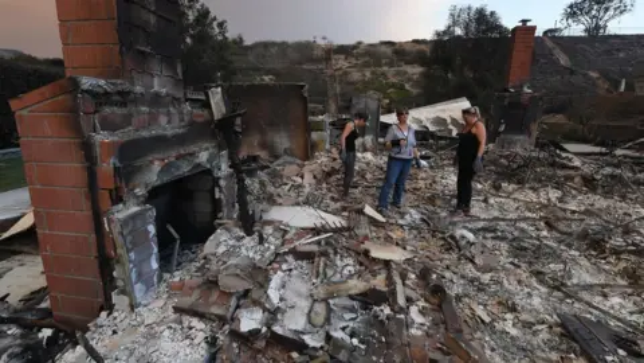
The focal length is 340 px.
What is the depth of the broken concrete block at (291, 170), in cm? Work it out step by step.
Edge pixels: (282, 171), (301, 169)
Physical span ≈ 37.7 cm
Span in the image = √((301 - 282)² + (171 - 169)²) = 19 px
Distance = focal length × physical span / span in the image = 340 × 37.7 / 19 = 674.6 cm
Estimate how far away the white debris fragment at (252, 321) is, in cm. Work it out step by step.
Edge pixels: (237, 317), (265, 317)
Physical span ≈ 18.1 cm
Span in the image = 265 - 237 = 28 px
Distance = focal length × physical span / span in the image = 340 × 18.1 / 28 = 219.8 cm
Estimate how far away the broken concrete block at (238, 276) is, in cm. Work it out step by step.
Edge pixels: (217, 281), (253, 281)
Physical span ≈ 26.9 cm
Span in the image = 253 - 217 = 36 px
Distance = focal length × physical span / span in the image = 340 × 26.9 / 36 = 254.1 cm
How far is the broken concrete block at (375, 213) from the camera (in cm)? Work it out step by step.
Edge pixels: (363, 205), (385, 222)
Physical span ≈ 37.6 cm
Span in the image = √((385 - 363)² + (222 - 205)²) = 28 px
Distance = focal length × physical span / span in the image = 340 × 37.6 / 28 = 456.6 cm
